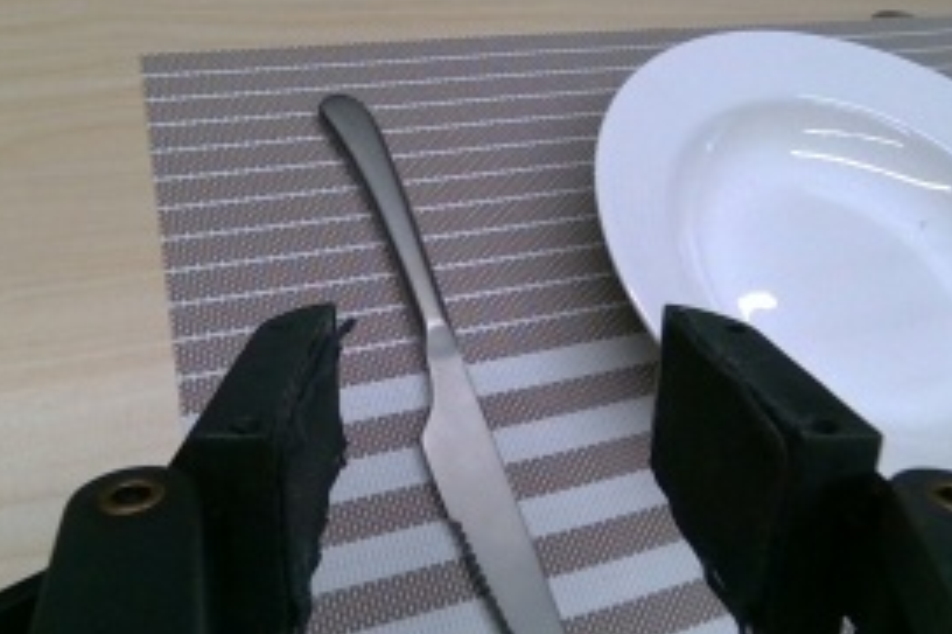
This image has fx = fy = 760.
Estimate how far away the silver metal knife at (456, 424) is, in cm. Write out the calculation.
Real span ≈ 1.9 cm
Edge pixels: (421, 437), (480, 416)
Span in the image = √((480 − 421)² + (437 − 416)²) = 63 px
Distance = focal length × real span ÷ span in the image = 760 × 1.9 ÷ 63 = 22.9 cm
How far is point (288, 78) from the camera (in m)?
0.29
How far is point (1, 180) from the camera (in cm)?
24.5
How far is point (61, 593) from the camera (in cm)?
5.7
